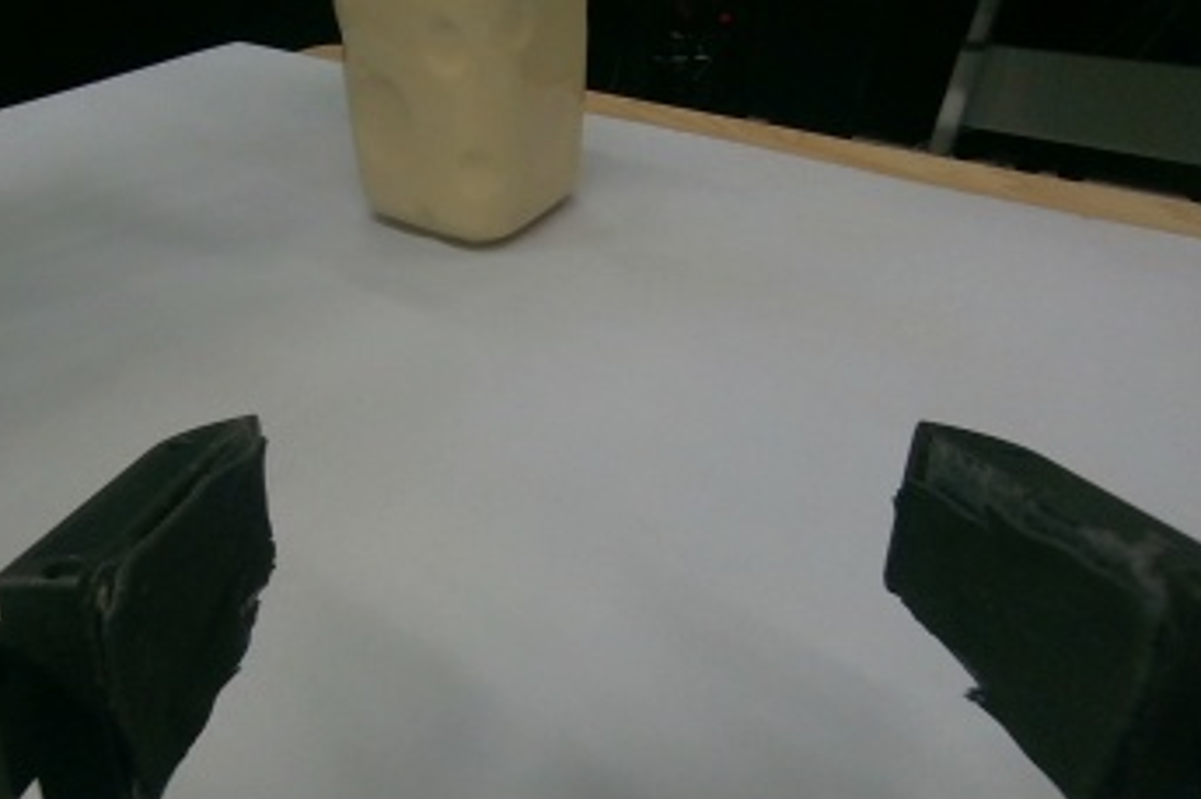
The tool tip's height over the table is 7.7cm.
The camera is 15.4cm above the table.
